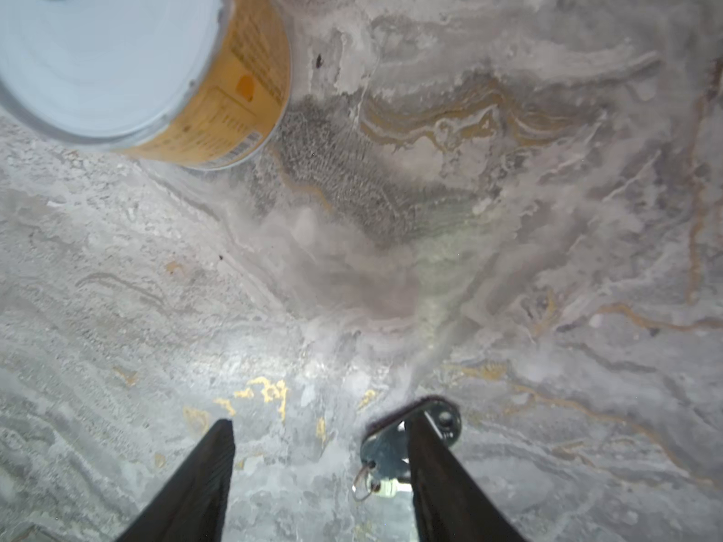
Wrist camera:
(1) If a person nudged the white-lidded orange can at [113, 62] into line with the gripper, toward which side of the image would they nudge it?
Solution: right
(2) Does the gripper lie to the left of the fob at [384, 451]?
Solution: yes
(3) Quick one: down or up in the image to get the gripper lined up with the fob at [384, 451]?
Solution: down
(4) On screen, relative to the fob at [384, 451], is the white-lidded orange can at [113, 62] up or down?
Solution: up
